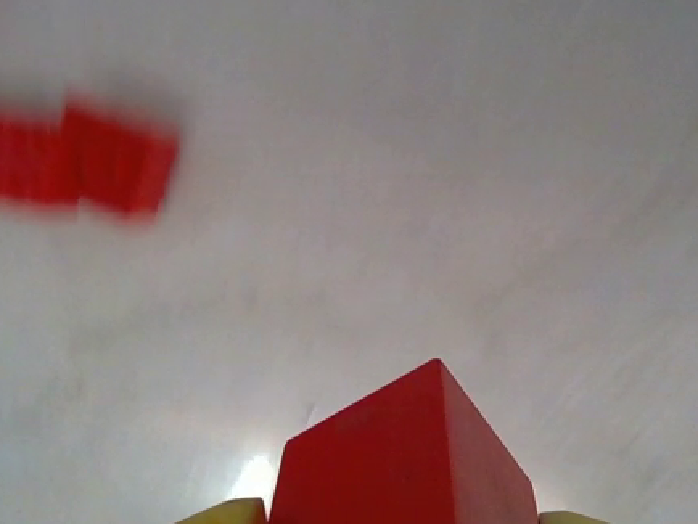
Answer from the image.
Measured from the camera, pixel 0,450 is 252 millimeters away.
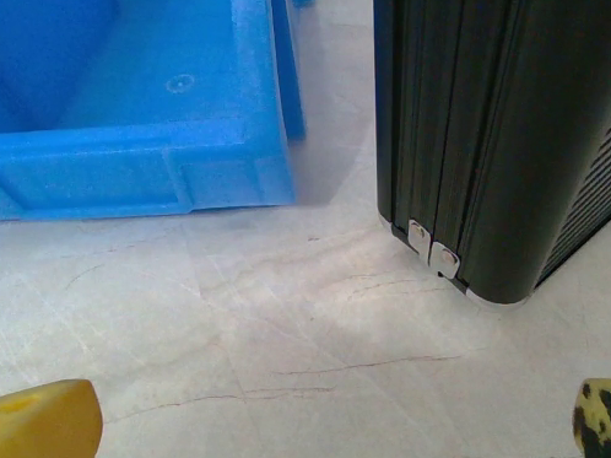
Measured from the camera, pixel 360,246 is 196 millimeters away.
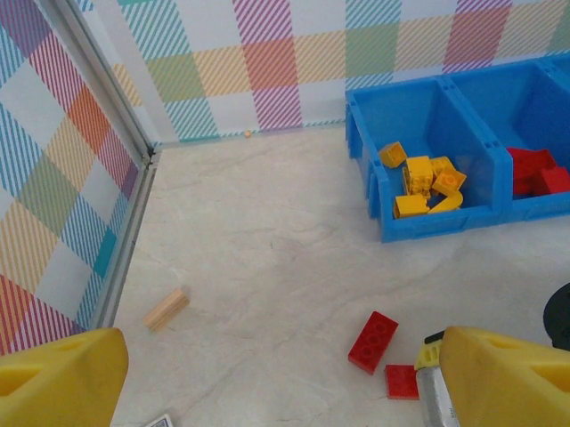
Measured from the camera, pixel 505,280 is 443 millimeters away.
